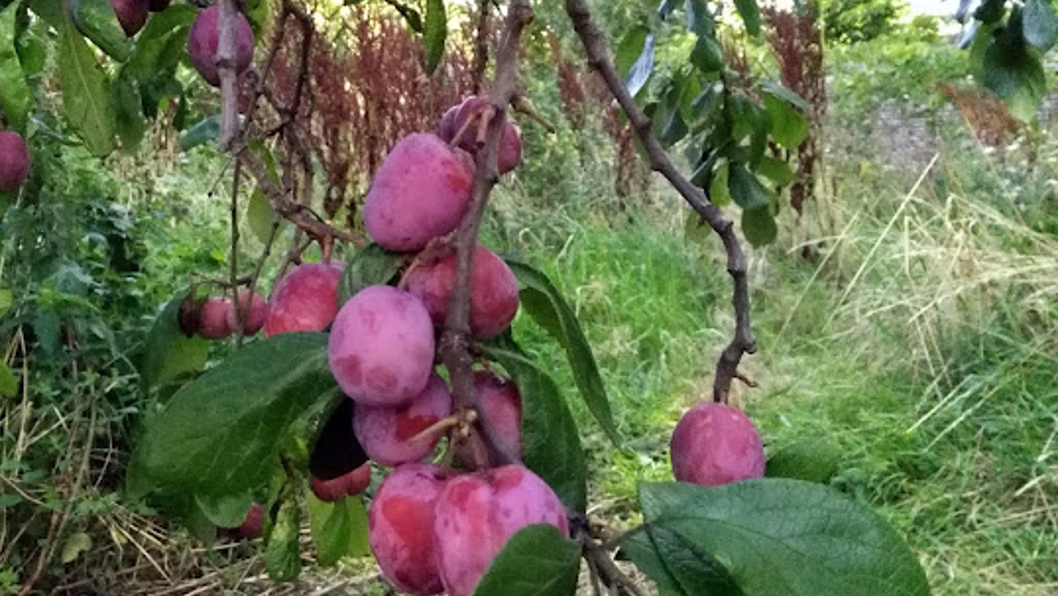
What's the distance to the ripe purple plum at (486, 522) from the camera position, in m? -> About 0.505 m from the camera.
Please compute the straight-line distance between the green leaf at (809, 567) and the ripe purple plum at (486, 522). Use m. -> Around 0.101 m.
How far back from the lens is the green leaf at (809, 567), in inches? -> Its depth is about 20.1 in.
